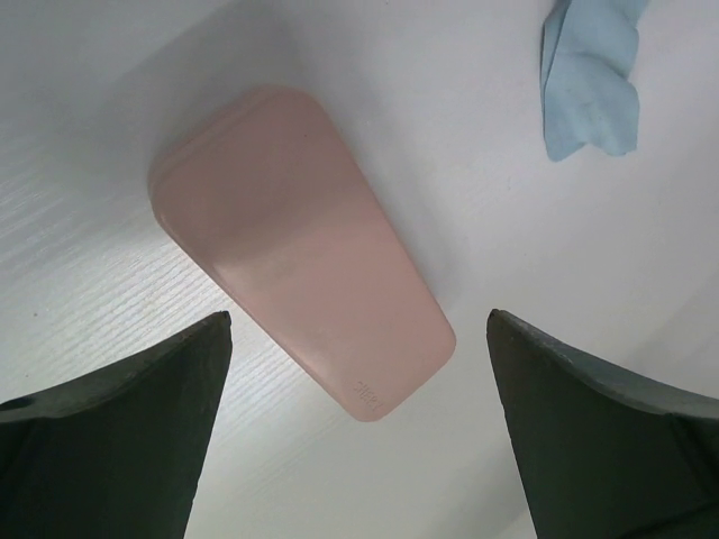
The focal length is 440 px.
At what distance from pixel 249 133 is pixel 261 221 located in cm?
3.0

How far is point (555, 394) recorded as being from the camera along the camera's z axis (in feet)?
0.32

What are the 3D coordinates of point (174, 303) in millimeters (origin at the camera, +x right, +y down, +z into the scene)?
(-80, 13, 185)

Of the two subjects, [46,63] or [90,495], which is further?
[46,63]

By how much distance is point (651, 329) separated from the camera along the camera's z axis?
393 millimetres

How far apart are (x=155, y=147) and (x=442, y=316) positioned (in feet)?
0.48

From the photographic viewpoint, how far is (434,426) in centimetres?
30.7

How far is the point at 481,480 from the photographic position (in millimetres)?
370

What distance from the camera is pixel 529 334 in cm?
12.2

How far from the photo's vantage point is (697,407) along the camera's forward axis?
0.240 ft

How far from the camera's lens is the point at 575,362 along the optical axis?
10.0cm

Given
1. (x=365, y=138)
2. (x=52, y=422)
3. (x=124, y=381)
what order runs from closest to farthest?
(x=52, y=422)
(x=124, y=381)
(x=365, y=138)

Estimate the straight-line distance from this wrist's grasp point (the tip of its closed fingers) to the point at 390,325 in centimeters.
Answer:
5.8

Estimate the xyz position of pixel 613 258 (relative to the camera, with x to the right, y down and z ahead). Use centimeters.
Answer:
(18.4, -1.0, 32.0)

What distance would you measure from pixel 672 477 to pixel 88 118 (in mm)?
178

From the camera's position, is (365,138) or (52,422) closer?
(52,422)

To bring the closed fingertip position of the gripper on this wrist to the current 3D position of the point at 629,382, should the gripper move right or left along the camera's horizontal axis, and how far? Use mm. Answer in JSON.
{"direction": "right", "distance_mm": 56}

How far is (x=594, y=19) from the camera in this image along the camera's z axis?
0.680 feet

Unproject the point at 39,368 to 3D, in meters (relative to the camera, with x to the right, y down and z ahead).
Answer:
(-0.127, 0.038, 0.171)

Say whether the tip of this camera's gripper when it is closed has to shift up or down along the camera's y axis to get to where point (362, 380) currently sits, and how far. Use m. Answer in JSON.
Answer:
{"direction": "down", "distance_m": 0.034}

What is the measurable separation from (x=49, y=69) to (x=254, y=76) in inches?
2.50

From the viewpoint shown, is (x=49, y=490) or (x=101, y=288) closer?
(x=49, y=490)

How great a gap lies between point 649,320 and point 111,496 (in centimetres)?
42.8

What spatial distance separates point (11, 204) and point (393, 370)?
0.552ft

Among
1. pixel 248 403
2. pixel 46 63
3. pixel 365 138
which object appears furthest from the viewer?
pixel 248 403

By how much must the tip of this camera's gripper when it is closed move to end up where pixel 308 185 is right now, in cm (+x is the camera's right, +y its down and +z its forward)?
(-1.8, -4.9, 0.9)

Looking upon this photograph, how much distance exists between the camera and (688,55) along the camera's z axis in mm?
264
